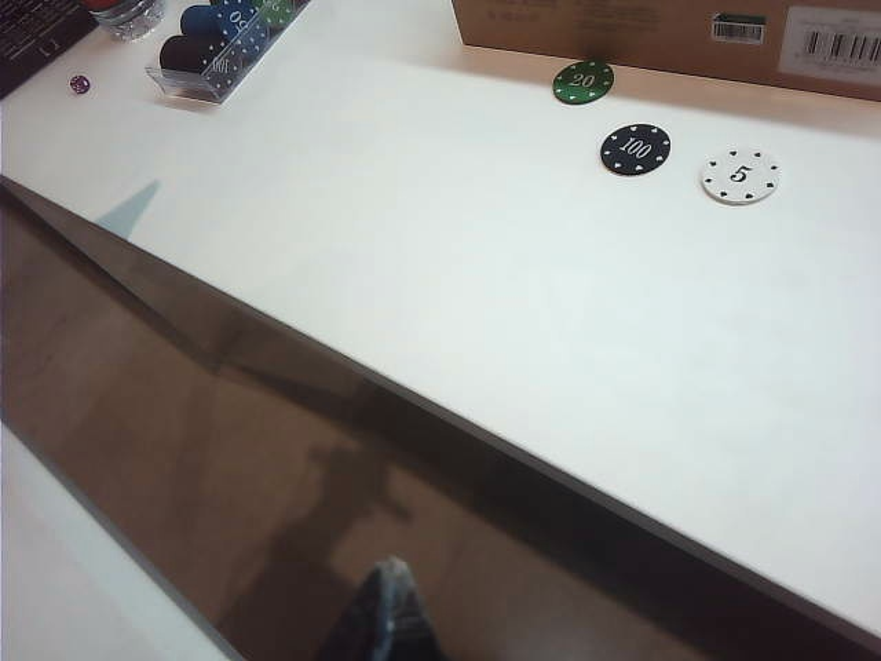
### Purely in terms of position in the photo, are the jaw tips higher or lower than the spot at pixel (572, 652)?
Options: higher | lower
higher

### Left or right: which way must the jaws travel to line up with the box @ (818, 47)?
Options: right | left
right

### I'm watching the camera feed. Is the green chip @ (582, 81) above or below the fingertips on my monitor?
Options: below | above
above

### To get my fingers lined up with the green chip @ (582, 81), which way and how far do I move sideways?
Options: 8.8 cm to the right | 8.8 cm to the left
8.8 cm to the right

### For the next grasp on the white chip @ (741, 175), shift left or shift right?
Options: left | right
right

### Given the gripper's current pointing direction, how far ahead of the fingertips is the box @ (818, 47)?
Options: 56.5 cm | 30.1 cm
30.1 cm

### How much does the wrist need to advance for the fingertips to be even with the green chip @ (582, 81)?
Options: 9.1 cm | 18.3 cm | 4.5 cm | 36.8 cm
36.8 cm

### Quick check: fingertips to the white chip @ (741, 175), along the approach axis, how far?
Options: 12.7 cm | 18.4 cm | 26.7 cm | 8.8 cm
26.7 cm

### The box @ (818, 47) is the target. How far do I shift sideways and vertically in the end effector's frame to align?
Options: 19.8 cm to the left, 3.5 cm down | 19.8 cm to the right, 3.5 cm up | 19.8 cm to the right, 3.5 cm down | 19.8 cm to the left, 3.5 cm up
19.8 cm to the right, 3.5 cm up

